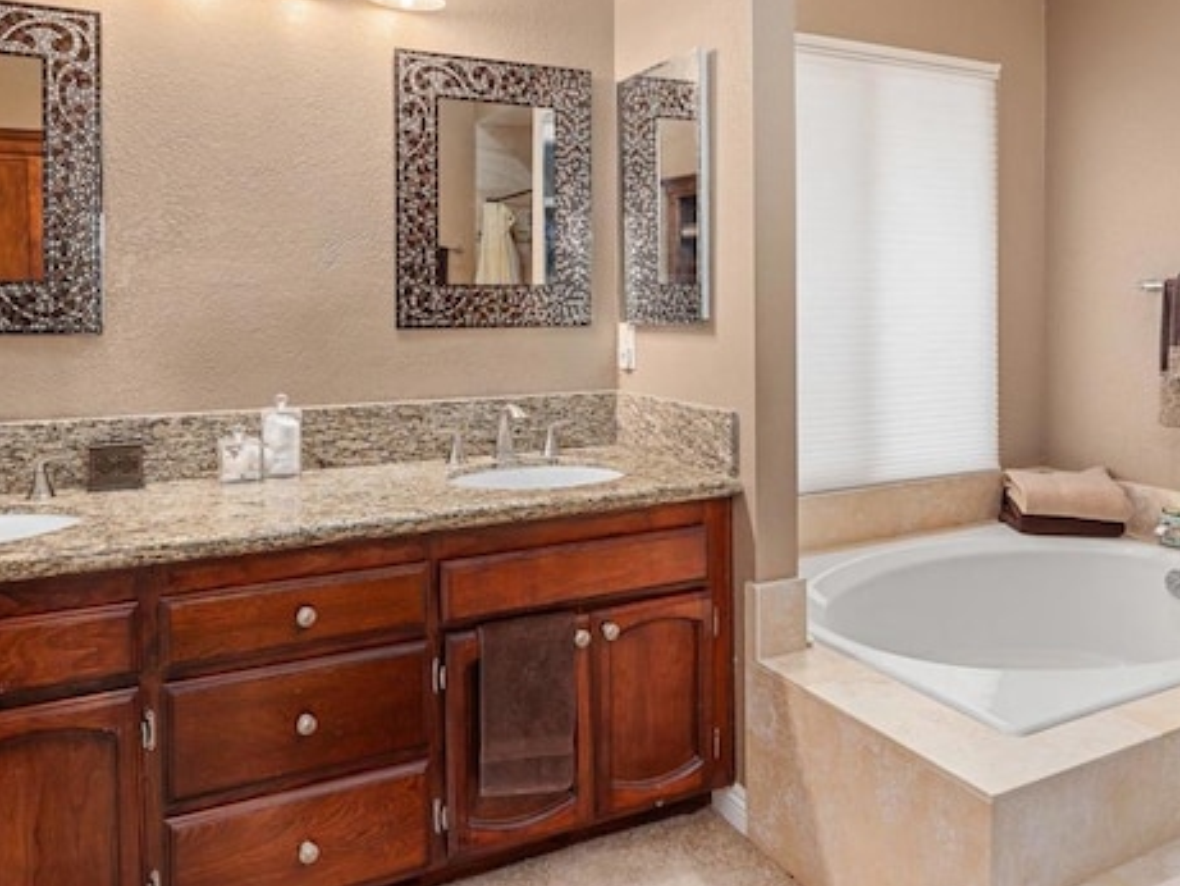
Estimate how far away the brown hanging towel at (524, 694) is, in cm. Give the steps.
Endpoints: (530, 616), (530, 796)
Physical span ≈ 38.8 cm
Span in the image = 796 - 616 = 180 px
Focal length ≈ 940 px
Depth = focal length · physical span / span in the image = 940 · 38.8 / 180 = 202.6 cm
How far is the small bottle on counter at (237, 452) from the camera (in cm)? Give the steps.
Endpoints: (239, 428), (239, 482)
Physical span ≈ 12.9 cm
Span in the image = 482 - 428 = 54 px
Depth = focal length · physical span / span in the image = 940 · 12.9 / 54 = 224.6 cm
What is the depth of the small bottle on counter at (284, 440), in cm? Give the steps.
Endpoints: (281, 393), (281, 478)
Physical span ≈ 20.7 cm
Span in the image = 478 - 393 = 85 px
Depth = focal length · physical span / span in the image = 940 · 20.7 / 85 = 228.9 cm
